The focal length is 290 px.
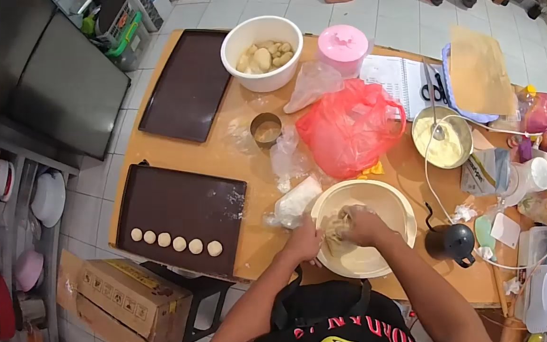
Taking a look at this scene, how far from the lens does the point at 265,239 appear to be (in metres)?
0.701

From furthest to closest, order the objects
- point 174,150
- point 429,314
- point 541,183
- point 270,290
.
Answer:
1. point 174,150
2. point 541,183
3. point 270,290
4. point 429,314

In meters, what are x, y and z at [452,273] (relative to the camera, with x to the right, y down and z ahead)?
(0.449, 0.262, 0.609)

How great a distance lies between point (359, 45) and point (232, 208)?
1.663 ft

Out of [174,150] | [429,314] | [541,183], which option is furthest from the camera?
[174,150]

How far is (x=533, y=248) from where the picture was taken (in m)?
0.520

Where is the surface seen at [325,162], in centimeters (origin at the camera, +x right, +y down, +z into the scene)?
(12.0, -2.0, 67.3)

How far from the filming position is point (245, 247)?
695mm

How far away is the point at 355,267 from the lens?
23.64 inches

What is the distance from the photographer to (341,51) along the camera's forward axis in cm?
63.6

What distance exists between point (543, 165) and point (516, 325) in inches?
18.56

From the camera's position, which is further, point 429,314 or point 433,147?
point 433,147

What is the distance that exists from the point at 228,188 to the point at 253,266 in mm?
205

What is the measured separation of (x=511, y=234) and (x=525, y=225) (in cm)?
6.9

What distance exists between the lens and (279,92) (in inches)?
31.34

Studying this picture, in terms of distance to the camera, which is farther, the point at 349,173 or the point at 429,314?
the point at 349,173

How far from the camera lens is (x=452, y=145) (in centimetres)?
65.1

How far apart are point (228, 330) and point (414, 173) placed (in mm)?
575

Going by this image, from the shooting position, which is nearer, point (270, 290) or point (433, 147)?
point (270, 290)

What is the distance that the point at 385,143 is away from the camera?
65.4cm

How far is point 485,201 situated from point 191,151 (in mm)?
834

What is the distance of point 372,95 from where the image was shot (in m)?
0.699

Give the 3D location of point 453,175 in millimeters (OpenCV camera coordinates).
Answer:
(461, 4, 652)
